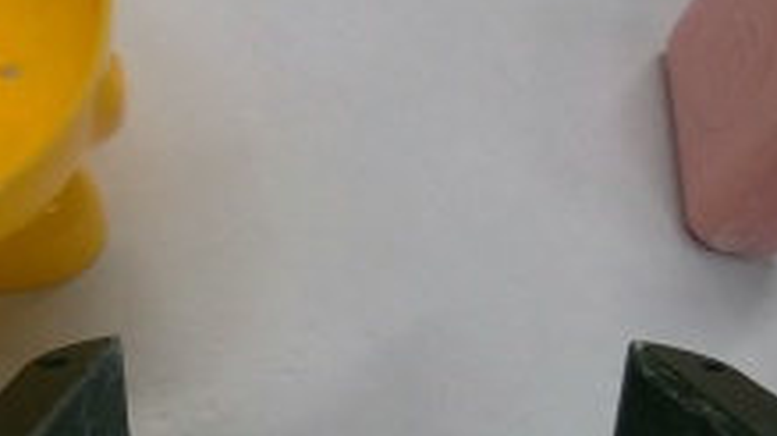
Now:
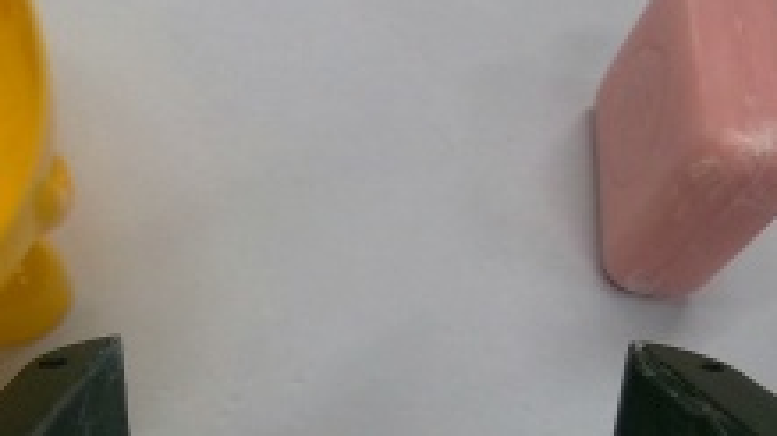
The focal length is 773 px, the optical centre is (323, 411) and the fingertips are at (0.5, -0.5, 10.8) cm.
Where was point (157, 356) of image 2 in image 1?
[206, 303]
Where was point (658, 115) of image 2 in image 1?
[767, 49]
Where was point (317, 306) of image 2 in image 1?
[381, 254]
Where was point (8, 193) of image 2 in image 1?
[45, 99]
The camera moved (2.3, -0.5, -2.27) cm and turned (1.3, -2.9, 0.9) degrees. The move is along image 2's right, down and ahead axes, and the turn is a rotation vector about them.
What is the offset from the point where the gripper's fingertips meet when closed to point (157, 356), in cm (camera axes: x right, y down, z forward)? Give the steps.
Match in image 1: (206, 303)
Lens distortion: small
Without the rotation = (206, 303) rotated by (-1.3, 2.9, -0.9) degrees = (245, 323)
Parallax in x = 245 - 157 = 88 px
Pixels from centre = 245 - 323 = -78 px
Depth = (focal length × move right - pixels from centre × move ahead) / parallax = (773 × 2.3 - (-78) × (-2.27)) / 88 = (1777.9 - 177.06) / 88 = 1600.84 / 88 = 18.2 cm
Right of the camera = (x - centre x) × depth / focal length = (157 - 323) × 18.2 / 773 = -3.9 cm
Down from the camera = (y - centre y) × depth / focal length = (356 - 411) × 18.2 / 773 = -1.3 cm
From the fingertips = (right, down, depth) - fingertips = (-3.9, -1.3, 18.2) - (0.5, -0.5, 10.8) = (-4.4, -0.8, 7.4) cm
Between the fingers? no
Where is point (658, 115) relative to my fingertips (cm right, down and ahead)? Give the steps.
Match in image 1: (767, 49)
Lens distortion: small
Without the rotation = (767, 49) rotated by (-1.3, 2.9, -0.9) degrees = (810, 52)
Parallax in x = 810 - 658 = 152 px
Pixels from centre = 810 - 323 = 487 px
Depth = (focal length × move right - pixels from centre × move ahead) / parallax = (773 × 2.3 - 487 × (-2.27)) / 152 = (1777.9 - (-1105.49)) / 152 = 2883.39 / 152 = 19.0 cm
Right of the camera = (x - centre x) × depth / focal length = (658 - 323) × 19.0 / 773 = 8.2 cm
Down from the camera = (y - centre y) × depth / focal length = (115 - 411) × 19.0 / 773 = -7.3 cm
From the fingertips = (right, down, depth) - fingertips = (8.2, -7.3, 19.0) - (0.5, -0.5, 10.8) = (7.7, -6.8, 8.2) cm
Between the fingers? no
